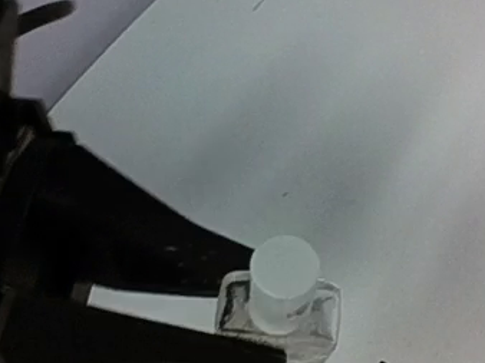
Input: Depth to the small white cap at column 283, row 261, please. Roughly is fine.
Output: about 11 centimeters
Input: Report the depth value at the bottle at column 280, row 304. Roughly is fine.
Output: about 11 centimeters
